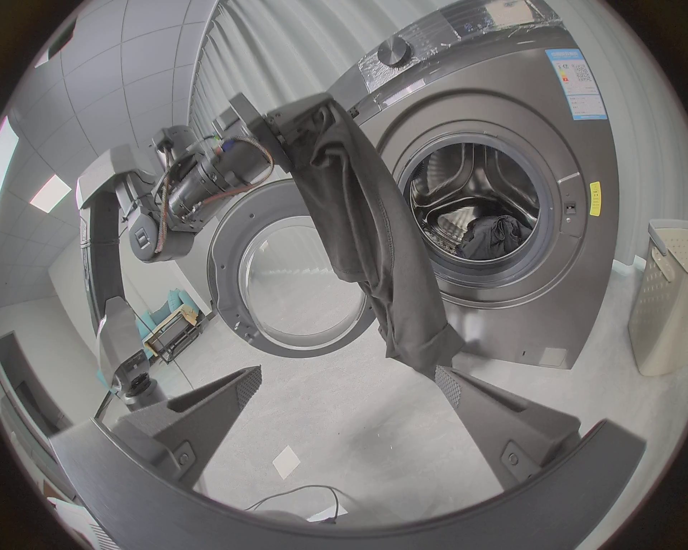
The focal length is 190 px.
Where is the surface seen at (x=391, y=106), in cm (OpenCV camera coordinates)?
(8.5, -30.7, 26.3)

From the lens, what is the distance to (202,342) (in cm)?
176.3

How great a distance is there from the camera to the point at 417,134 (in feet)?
0.924

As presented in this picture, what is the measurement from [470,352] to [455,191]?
536 millimetres

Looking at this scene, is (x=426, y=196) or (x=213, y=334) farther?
(x=213, y=334)

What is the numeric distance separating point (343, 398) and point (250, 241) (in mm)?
609

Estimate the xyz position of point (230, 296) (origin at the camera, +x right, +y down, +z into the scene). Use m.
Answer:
(-0.264, 0.051, 0.388)

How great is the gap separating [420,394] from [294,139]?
0.680 meters

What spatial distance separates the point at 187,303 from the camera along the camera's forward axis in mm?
2199

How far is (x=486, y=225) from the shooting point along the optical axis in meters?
0.403

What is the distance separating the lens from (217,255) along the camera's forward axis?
35.7cm

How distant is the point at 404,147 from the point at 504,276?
339 millimetres

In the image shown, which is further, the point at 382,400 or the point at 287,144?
the point at 382,400

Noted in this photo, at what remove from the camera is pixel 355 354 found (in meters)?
0.775

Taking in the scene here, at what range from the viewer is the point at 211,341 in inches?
65.39

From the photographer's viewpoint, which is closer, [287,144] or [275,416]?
[287,144]

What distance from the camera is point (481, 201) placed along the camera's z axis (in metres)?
0.495
